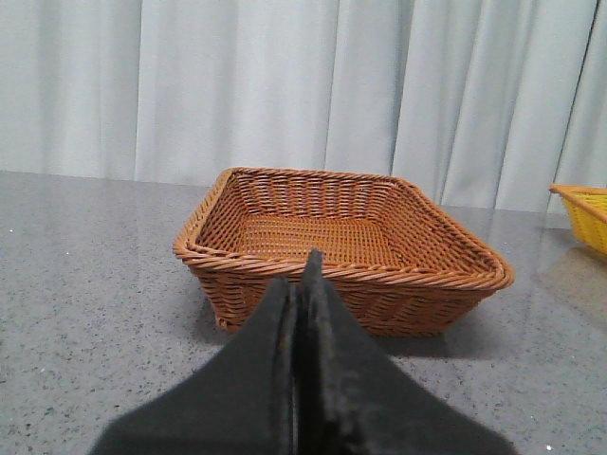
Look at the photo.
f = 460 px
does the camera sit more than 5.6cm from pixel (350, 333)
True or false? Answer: True
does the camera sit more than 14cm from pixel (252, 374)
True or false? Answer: False
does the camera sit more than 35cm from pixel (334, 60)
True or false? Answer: True
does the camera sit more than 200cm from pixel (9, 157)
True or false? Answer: False
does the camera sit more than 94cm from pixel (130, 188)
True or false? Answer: False
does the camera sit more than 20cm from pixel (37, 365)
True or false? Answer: True
